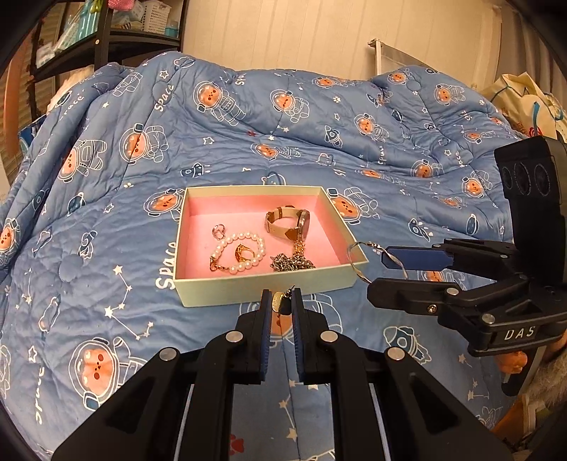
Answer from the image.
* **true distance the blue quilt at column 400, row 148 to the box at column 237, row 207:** 21 inches
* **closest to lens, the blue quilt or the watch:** the watch
